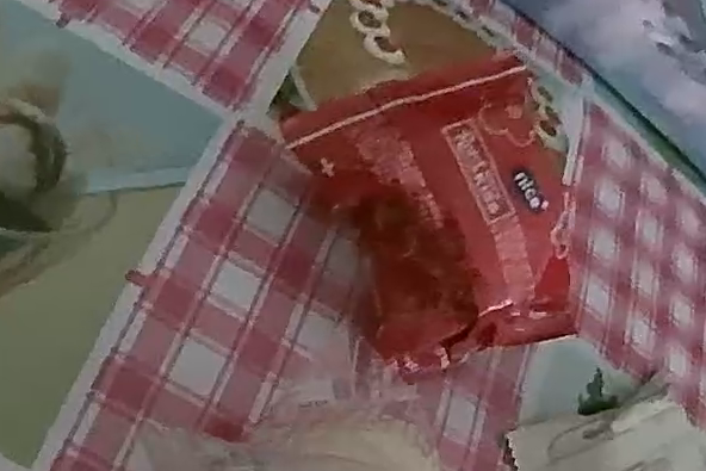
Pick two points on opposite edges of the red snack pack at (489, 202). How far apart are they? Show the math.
True size ≈ 6.0 cm
Edges: (364, 247), (563, 176)
Size in pixels = √((563 − 364)² + (247 − 176)²) = 211 px
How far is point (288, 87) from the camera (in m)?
0.227
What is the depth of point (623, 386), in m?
0.255
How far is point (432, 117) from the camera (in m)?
0.186
